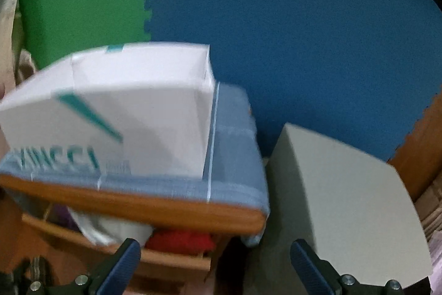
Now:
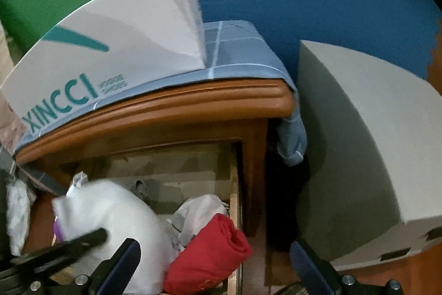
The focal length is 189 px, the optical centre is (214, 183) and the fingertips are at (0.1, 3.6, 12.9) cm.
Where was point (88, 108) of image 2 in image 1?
[90, 179]
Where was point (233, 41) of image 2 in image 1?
[228, 135]
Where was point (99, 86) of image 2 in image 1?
[104, 163]
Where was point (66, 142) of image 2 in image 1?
[60, 197]
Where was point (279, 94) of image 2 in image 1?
[255, 220]
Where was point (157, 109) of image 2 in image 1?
[156, 209]
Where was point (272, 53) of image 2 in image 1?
[259, 161]
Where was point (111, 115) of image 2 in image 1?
[113, 198]
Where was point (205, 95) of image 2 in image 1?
[200, 212]
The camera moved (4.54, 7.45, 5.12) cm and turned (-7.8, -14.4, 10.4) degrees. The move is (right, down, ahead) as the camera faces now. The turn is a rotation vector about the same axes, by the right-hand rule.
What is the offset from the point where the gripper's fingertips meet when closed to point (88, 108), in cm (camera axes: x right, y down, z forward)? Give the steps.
In image 1: (90, 179)
Lens distortion: too large to triangulate
Estimated depth ≈ 16.8 cm
Right of the camera ≈ -14.5 cm
Down from the camera ≈ -8.6 cm
Offset = (right, down, depth) - fingertips = (-14.5, -8.6, 16.8) - (0.1, 3.6, 12.9) = (-14.6, -12.2, 3.9) cm
Between the fingers? no
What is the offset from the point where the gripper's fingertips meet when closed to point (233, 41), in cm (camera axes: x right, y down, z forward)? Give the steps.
In image 1: (228, 135)
Lens distortion: too large to triangulate
Estimated depth ≈ 21.2 cm
Right of the camera ≈ 2.7 cm
Down from the camera ≈ -20.2 cm
Offset = (right, down, depth) - fingertips = (2.7, -20.2, 21.2) - (0.1, 3.6, 12.9) = (2.6, -23.8, 8.3) cm
Between the fingers? no
